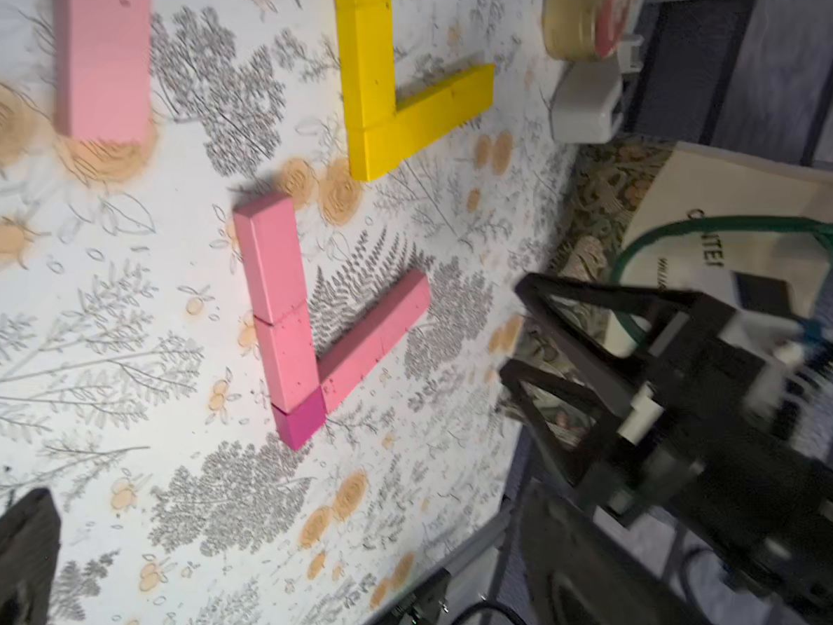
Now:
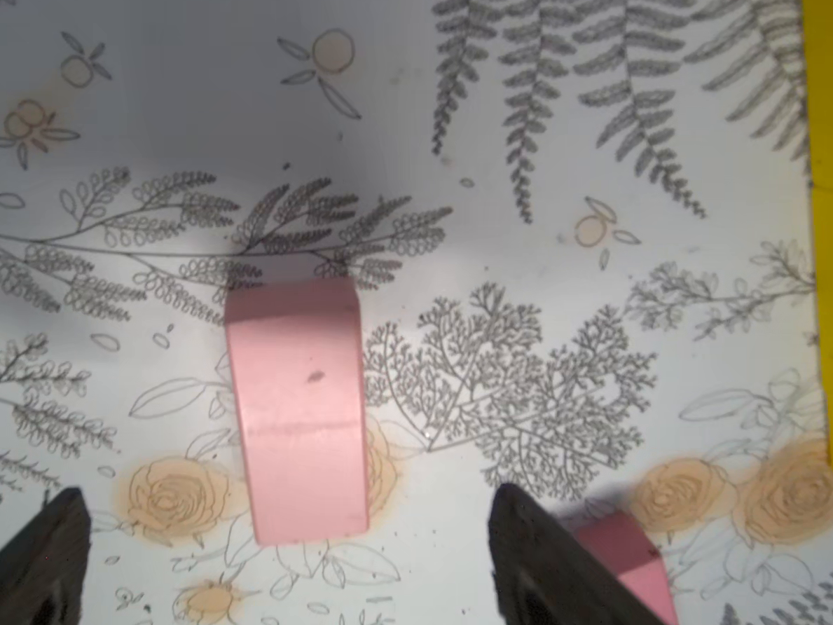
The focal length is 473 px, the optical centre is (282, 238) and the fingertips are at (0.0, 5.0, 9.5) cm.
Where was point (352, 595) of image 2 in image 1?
[120, 243]
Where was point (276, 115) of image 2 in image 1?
out of view
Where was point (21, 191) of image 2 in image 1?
out of view
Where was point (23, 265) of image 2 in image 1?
out of view
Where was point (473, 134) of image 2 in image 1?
out of view
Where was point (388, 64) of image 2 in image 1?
out of view
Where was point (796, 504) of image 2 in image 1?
[341, 199]
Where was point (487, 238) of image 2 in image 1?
out of view
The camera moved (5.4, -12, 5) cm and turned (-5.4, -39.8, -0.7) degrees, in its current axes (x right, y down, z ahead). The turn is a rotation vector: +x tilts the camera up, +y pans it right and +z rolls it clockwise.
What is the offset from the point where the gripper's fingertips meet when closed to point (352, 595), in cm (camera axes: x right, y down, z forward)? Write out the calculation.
Same point in image 1: (120, 243)
Lens distortion: small
Without the rotation = (120, 243) rotated by (5.4, 39.8, 0.7) degrees = (463, 196)
Shift in y = 196 - 595 = -399 px
Pixels from centre = 196 - 238 = -42 px
Depth = (focal length * move down - pixels from centre * move ahead) / shift = (473 * (-12) - (-42) * 5) / (-399) = (-5676 - (-210)) / (-399) = -5466 / (-399) = 13.7 cm
Right of the camera ~ 2.0 cm
Down from the camera ~ 9.7 cm
From the fingertips = (right, down, depth) - fingertips = (2.0, 9.7, 13.7) - (0.0, 5.0, 9.5) = (2.0, 4.7, 4.2) cm
Would closing now pinch that exact spot? no
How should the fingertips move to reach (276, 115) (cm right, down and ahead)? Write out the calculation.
Same point in image 1: out of view, so can't triangulate
Depth by eye ~ 10.0 cm
Right of the camera ~ -0.1 cm
Down from the camera ~ -2.4 cm
From the fingertips = (right, down, depth) - fingertips = (-0.1, -2.4, 10.0) - (0.0, 5.0, 9.5) = (-0.1, -7.4, 0.5) cm
Would closing now pinch that exact spot? no
